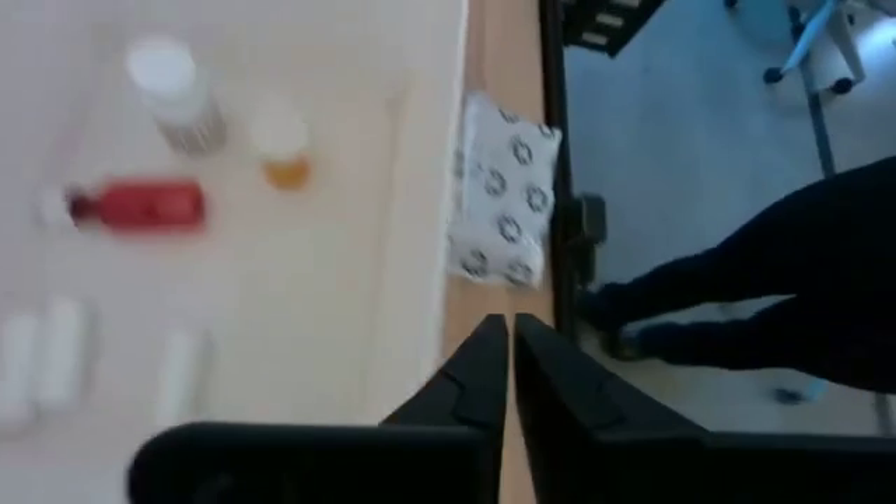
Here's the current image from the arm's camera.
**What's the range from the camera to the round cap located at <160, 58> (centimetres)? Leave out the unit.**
31.8

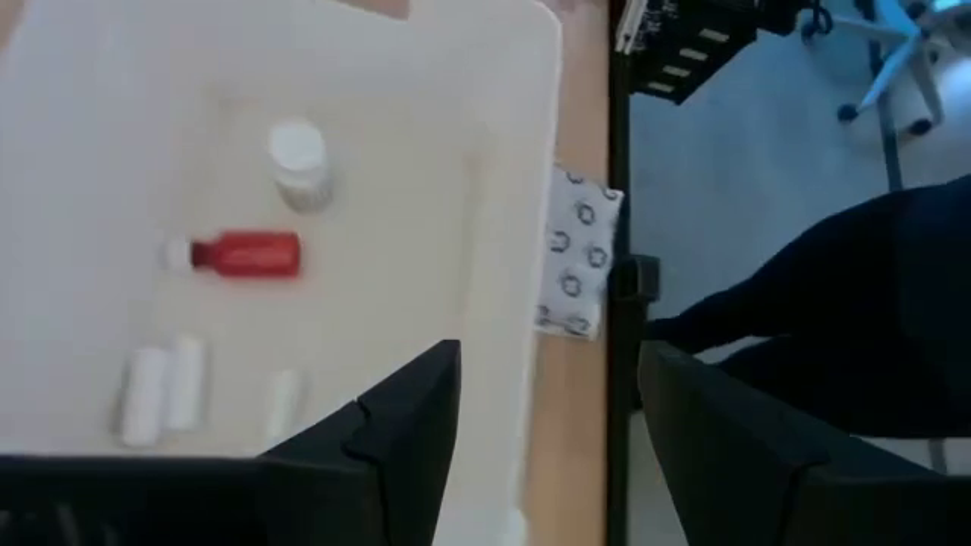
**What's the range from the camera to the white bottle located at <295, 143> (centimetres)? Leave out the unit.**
40.3

